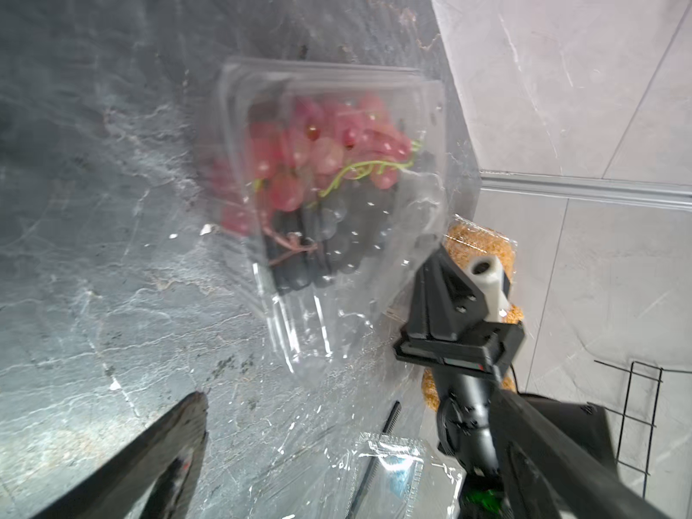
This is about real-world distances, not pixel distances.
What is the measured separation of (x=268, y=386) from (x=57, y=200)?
0.541ft

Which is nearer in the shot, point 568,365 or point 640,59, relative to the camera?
point 640,59

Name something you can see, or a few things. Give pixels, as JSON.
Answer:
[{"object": "clear container", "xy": [331, 215]}]

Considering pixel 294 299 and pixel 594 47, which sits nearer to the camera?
pixel 294 299

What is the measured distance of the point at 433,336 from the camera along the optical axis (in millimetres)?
243

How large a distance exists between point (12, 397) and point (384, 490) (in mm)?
549

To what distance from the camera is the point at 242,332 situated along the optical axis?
7.51 inches

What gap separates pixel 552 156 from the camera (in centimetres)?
55.8

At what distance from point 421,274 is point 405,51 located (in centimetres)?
20.7

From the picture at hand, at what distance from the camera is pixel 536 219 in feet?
2.168

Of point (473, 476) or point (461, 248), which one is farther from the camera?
point (461, 248)

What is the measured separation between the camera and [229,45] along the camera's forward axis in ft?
0.473

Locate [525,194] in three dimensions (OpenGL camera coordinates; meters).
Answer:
(0.428, 0.146, -0.680)

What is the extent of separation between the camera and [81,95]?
106mm

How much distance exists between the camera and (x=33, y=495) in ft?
0.403

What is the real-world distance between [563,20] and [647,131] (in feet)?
0.825

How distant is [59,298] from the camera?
0.115m

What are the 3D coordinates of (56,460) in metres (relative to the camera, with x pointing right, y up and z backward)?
(-0.121, -0.079, -0.126)
